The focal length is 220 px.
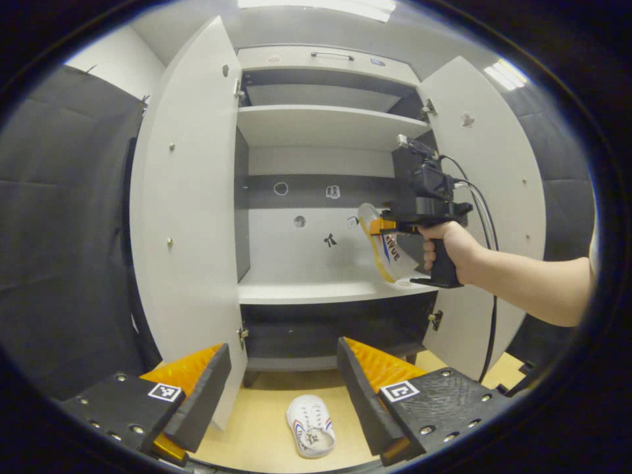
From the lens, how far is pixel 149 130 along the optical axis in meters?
0.107

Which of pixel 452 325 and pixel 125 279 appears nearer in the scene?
pixel 452 325

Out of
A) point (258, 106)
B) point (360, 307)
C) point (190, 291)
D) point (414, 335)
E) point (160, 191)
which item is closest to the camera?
point (160, 191)

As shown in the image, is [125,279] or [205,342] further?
[125,279]

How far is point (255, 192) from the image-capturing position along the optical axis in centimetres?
64.2

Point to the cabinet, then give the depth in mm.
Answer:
[324,125], 477 mm

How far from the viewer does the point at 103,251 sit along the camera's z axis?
52.8 centimetres

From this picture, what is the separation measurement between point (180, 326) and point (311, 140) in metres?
0.618

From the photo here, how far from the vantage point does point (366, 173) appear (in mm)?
664

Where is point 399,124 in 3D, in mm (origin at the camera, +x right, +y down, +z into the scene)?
(231, -328, 448)

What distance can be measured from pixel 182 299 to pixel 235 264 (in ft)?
0.681

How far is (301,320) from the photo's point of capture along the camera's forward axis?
656mm

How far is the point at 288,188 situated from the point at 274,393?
2.298 feet

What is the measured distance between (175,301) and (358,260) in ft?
1.981

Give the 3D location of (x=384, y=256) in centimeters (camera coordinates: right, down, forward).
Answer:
(15.3, 4.7, 45.1)

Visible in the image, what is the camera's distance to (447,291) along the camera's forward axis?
438 millimetres

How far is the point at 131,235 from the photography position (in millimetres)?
113

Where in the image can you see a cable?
(494, 318)

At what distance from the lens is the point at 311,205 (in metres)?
0.662
